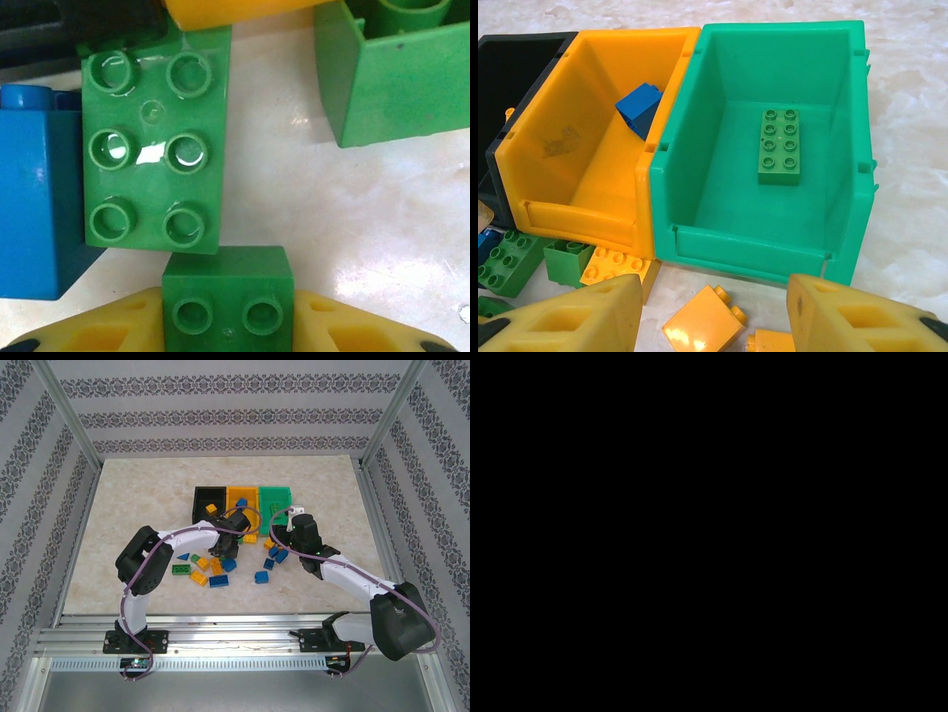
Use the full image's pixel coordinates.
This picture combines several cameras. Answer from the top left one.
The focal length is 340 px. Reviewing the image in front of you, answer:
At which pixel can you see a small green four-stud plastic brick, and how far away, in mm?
[227, 291], 80 mm

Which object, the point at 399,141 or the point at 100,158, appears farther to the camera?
the point at 399,141

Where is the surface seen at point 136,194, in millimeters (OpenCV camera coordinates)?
(-22, 4, 75)

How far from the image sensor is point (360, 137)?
0.258 feet

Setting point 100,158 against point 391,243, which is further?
point 391,243

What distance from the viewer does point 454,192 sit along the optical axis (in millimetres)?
95

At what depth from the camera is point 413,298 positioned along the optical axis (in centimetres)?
10.1

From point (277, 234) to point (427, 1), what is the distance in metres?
0.07

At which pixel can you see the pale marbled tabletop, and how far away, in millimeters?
(318, 223), 97 millimeters

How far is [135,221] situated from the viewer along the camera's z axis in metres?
0.07

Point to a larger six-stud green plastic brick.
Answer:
(154, 141)

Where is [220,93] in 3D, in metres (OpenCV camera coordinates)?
(-0.003, -0.017, 0.071)

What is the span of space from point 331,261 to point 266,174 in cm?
3.2

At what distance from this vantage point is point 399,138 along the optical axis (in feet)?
0.26

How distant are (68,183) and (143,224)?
18mm

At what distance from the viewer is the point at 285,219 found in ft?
0.32

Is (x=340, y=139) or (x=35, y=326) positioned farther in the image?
(x=35, y=326)

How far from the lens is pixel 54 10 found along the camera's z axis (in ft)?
0.18

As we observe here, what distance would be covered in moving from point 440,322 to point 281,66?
8.9 cm

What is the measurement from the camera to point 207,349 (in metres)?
0.08
